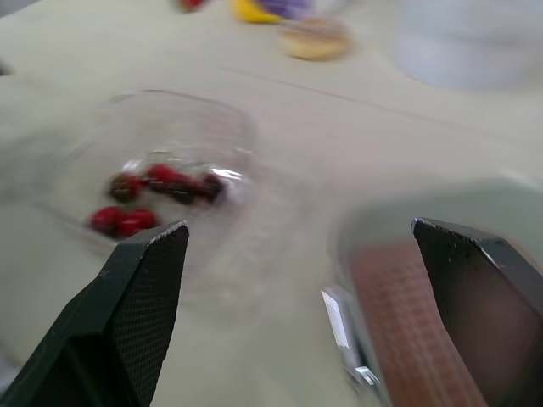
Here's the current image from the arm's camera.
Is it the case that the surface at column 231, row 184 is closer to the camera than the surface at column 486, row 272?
nope
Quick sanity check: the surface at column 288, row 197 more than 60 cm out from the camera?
nope
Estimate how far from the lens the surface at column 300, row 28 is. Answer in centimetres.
Looks like 51.4 cm.
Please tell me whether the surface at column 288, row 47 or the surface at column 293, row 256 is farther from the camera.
The surface at column 288, row 47 lies farther out.
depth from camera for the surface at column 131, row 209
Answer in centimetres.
I'd estimate 30.8 cm.
